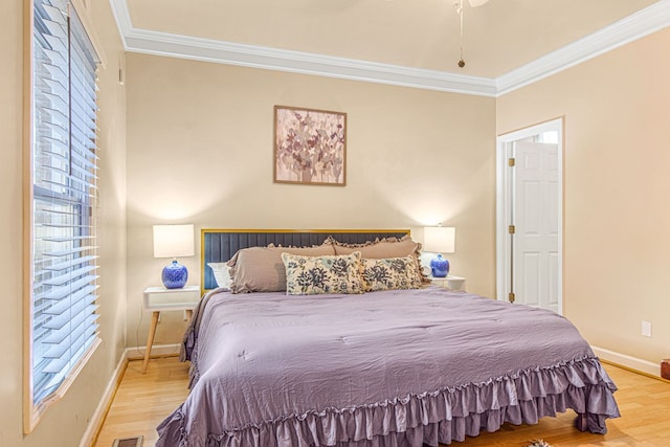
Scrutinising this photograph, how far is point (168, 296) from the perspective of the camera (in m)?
3.74

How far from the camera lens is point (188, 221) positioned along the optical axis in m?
3.89

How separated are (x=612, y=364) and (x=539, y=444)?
6.14 ft

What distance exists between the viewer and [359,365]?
6.41 ft

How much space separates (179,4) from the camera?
3240 mm

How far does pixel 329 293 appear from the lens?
128 inches

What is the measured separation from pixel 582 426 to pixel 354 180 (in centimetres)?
282

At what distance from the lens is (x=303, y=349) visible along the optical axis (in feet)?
6.40

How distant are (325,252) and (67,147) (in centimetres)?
223

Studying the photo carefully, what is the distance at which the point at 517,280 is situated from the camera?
16.0 feet

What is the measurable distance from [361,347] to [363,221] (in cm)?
250

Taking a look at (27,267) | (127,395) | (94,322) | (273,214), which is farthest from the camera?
(273,214)

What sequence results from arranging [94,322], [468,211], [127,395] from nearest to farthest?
[94,322] → [127,395] → [468,211]

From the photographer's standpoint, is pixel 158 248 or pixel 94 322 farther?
pixel 158 248

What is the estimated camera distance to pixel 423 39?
12.5ft

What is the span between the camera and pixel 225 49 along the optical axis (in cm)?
396

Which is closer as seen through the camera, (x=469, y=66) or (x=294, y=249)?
(x=294, y=249)

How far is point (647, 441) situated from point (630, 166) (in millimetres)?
2145

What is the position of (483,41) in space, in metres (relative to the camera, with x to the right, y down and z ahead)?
(1.32, -1.62, 3.84)

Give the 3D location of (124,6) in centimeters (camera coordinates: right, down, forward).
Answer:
(-159, -163, 326)

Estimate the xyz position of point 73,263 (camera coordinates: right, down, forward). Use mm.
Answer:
(-1091, 166, 1804)

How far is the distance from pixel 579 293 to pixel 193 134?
3813 mm

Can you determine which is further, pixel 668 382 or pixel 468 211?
pixel 468 211
